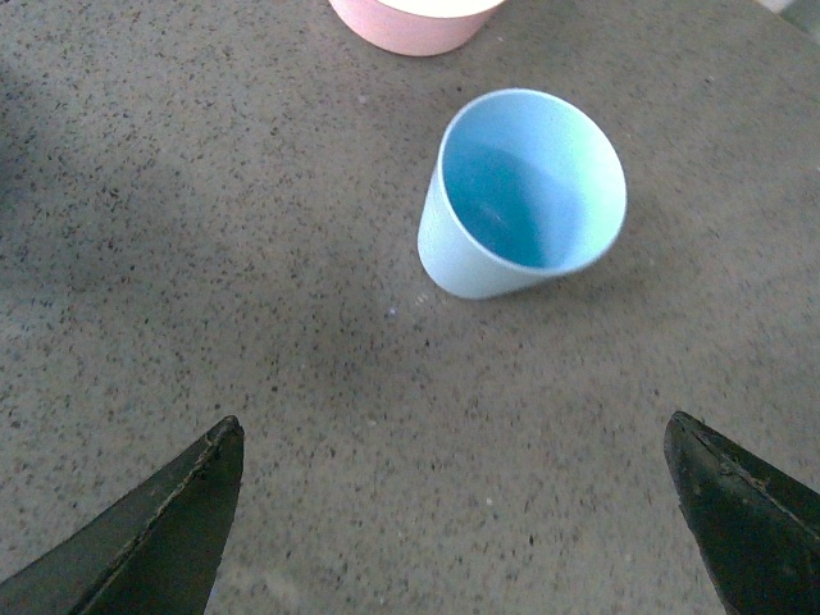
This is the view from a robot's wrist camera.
In order to align with the cup located at <525, 205>, should the arm translate left or right?
right
Distance from the jaw tips to the cup located at <525, 205> along the approach axis? (in centimetres) A rough figure will do.
17
